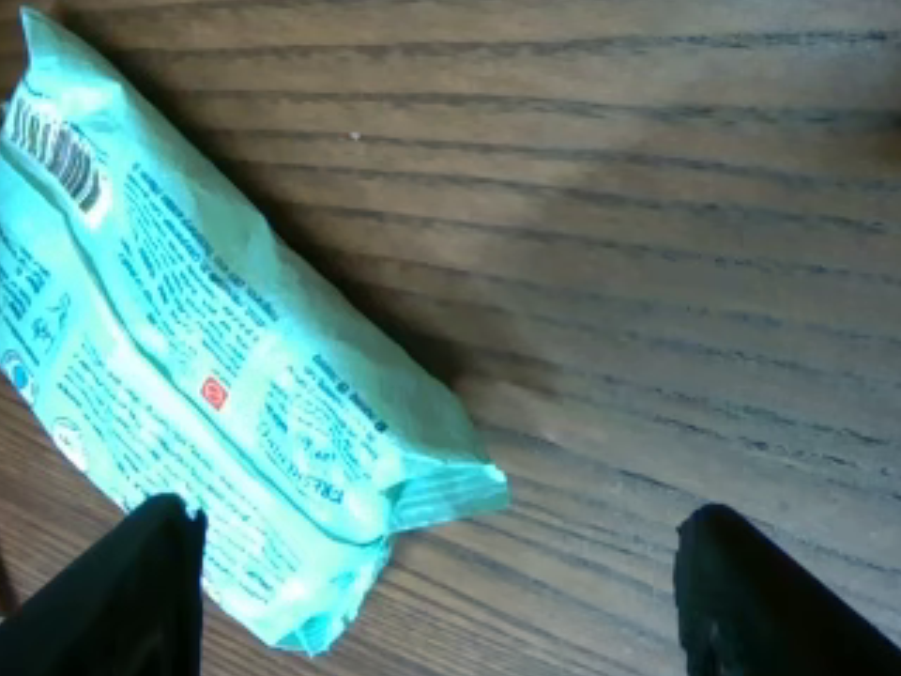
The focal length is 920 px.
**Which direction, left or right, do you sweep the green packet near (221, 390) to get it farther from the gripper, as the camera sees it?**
left

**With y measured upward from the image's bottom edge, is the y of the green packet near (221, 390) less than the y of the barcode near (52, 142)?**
yes

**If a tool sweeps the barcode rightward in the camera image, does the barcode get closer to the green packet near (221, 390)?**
yes

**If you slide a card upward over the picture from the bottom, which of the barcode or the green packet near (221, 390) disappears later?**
the barcode

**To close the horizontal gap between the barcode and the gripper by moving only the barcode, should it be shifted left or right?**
right

